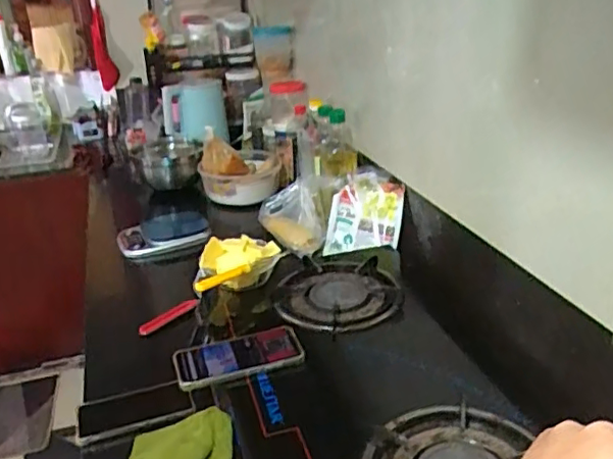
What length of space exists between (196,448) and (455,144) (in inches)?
30.73

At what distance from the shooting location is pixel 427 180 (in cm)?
125.9

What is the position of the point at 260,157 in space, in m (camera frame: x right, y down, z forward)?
(-0.128, -0.201, 1.673)

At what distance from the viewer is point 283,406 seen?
2.629ft

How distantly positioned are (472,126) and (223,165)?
0.728m

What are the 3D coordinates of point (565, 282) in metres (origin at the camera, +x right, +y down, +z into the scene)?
(0.579, 0.117, 1.314)

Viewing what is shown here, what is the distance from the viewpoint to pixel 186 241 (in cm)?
138.0

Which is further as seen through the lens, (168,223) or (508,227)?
(168,223)

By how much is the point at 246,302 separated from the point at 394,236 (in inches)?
12.27

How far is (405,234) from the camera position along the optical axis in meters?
1.130

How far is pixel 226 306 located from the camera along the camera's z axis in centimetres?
102.5

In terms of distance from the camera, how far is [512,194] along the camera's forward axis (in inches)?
49.95

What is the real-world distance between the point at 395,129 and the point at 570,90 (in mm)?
347

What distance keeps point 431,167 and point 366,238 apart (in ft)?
0.746

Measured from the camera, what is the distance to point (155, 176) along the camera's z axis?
1727mm

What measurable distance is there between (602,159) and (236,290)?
77.5 cm

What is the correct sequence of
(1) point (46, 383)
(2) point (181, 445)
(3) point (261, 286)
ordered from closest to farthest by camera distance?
(2) point (181, 445)
(3) point (261, 286)
(1) point (46, 383)

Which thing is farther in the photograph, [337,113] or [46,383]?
[46,383]

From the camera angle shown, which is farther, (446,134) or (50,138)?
(50,138)

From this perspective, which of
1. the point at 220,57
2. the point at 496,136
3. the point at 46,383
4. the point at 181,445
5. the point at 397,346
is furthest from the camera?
the point at 46,383

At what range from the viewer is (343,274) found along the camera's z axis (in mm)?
1001

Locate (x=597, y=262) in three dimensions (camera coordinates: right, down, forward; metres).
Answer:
(0.636, 0.073, 1.287)

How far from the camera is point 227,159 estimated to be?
5.281 feet
